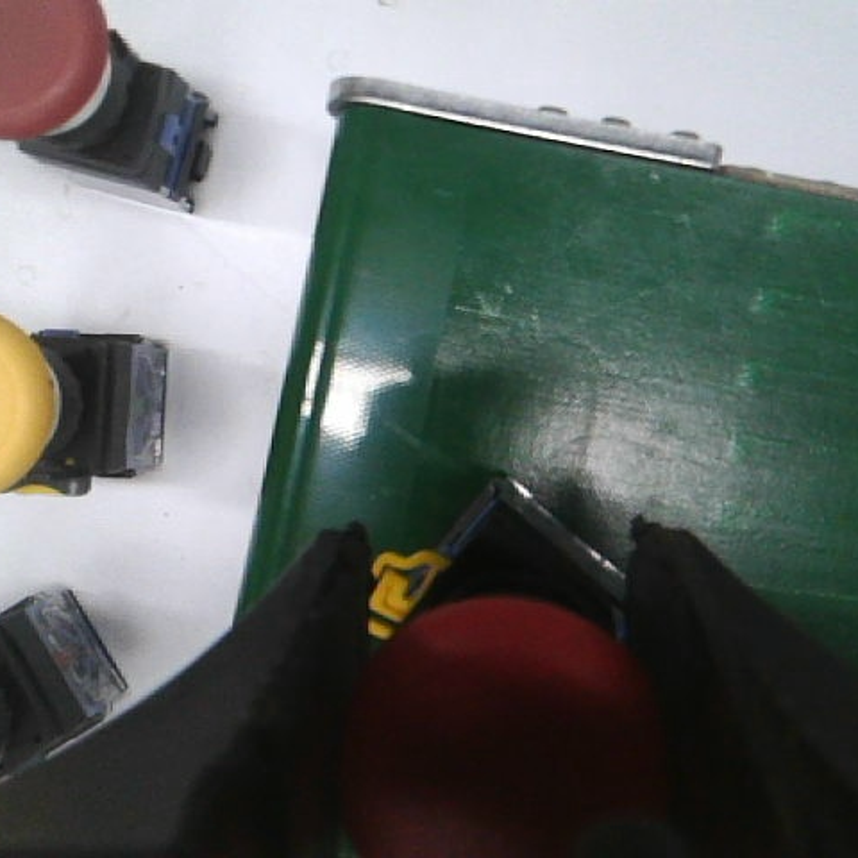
Which side edge, left or right, would the red button near <13, 67> leave the frame through if it took the longest horizontal path out? right
Pushing the red button near <13, 67> from its right side in the image, would it travel toward the edge or the middle of the photo? the edge
